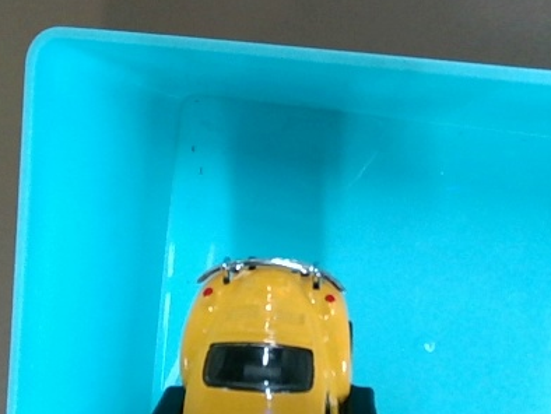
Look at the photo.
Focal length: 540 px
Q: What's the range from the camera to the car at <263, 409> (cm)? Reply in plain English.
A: The estimated depth of the car at <263, 409> from the camera is 13.3 cm.
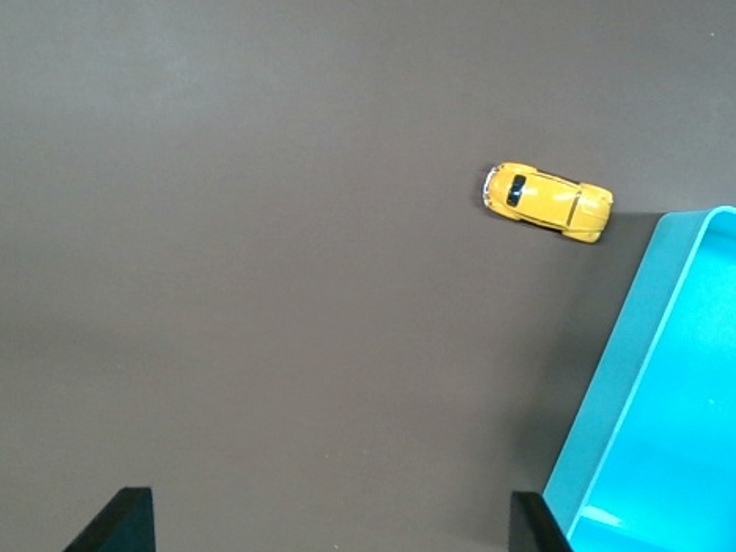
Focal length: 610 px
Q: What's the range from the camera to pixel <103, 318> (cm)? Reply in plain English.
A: The estimated depth of pixel <103, 318> from the camera is 57.5 cm.
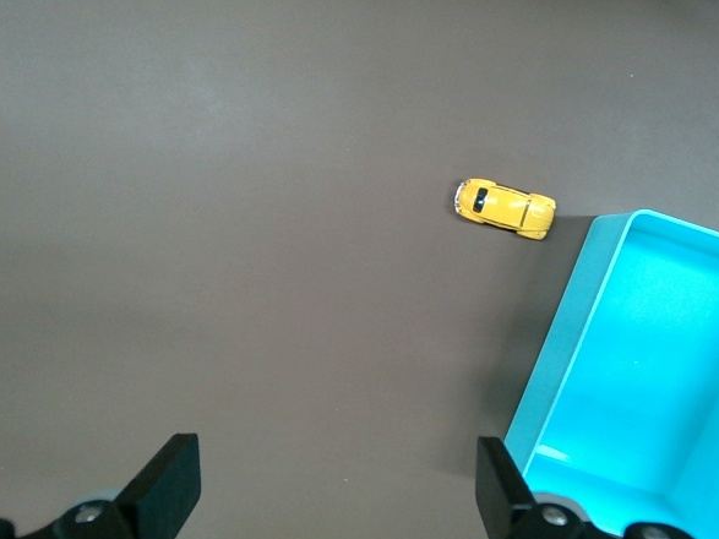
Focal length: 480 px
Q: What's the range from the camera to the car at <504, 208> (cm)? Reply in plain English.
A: The estimated depth of the car at <504, 208> from the camera is 50.2 cm.
